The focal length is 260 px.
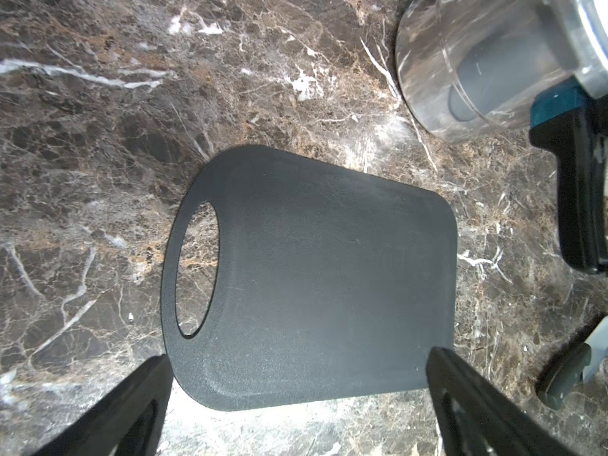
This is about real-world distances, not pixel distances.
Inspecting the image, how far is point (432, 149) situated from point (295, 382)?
0.945 ft

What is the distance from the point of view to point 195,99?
8.10 inches

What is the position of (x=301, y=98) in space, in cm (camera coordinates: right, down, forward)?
(-0.3, -11.8, 24.6)

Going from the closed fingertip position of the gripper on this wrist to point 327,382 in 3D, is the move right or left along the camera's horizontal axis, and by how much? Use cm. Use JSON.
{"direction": "right", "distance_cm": 2.5}

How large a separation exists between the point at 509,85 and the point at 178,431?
0.376m

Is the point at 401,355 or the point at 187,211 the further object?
the point at 401,355

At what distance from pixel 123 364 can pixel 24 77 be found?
19.6cm

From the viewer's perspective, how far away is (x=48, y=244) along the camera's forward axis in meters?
0.165

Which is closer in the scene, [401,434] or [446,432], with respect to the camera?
[446,432]

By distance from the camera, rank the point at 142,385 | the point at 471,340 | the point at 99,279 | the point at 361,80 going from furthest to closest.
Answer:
the point at 471,340, the point at 361,80, the point at 99,279, the point at 142,385

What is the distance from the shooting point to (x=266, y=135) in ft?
0.755

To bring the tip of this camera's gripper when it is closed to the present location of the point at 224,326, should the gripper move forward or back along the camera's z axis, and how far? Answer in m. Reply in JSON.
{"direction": "forward", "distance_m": 0.112}

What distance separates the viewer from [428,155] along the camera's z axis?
12.37 inches

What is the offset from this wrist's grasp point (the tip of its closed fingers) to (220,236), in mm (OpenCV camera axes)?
(-66, -43, 113)

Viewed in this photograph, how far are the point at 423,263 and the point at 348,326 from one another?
11.8 centimetres

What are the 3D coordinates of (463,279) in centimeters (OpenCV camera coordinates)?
(19.8, 6.0, 32.9)

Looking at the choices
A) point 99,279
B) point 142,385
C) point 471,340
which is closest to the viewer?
point 142,385

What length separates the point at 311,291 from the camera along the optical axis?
0.793 feet

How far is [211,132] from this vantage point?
21.0cm

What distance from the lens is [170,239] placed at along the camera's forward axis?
195 mm

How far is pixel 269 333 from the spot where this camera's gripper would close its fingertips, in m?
0.136

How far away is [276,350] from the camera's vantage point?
0.226 m

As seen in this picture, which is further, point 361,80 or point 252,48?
point 361,80

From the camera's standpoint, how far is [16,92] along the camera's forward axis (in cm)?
15.9

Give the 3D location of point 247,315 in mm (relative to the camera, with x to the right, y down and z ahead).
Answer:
(-48, 69, 217)

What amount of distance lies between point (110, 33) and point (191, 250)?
6.46 inches

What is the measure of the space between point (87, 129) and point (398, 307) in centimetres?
31.5
